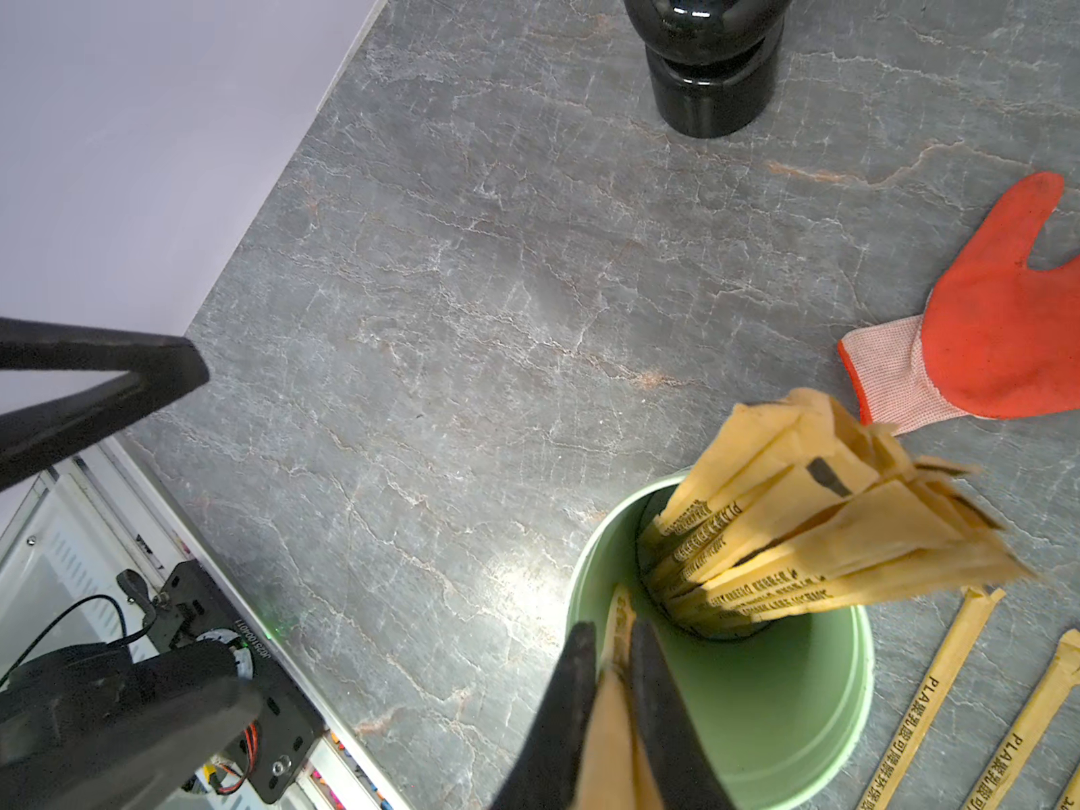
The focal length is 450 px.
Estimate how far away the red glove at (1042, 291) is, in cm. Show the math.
Actual size ≈ 13.3 cm
Edge pixels: (1024, 179), (1063, 410)
Size in pixels = √((1063 - 1024)² + (410 - 179)²) = 234 px
Distance from the camera = focal length × actual size / size in pixels = 450 × 13.3 / 234 = 25.6 cm
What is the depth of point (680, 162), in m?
0.342
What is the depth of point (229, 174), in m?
0.428
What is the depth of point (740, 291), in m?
0.319
